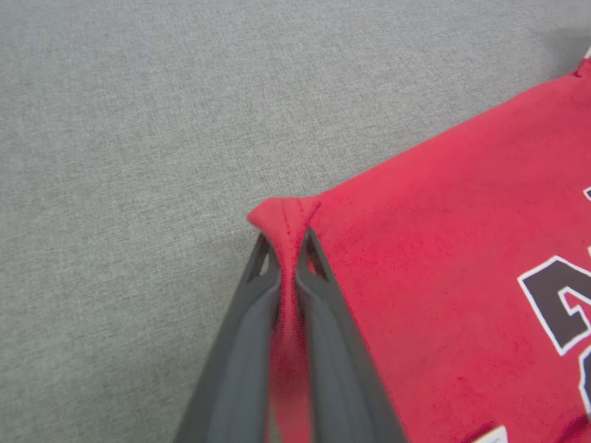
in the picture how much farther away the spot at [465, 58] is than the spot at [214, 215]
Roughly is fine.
approximately 2 inches
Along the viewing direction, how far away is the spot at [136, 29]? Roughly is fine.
approximately 8 inches
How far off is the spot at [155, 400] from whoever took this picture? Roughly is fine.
approximately 5 inches
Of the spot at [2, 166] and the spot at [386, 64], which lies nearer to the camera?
the spot at [2, 166]
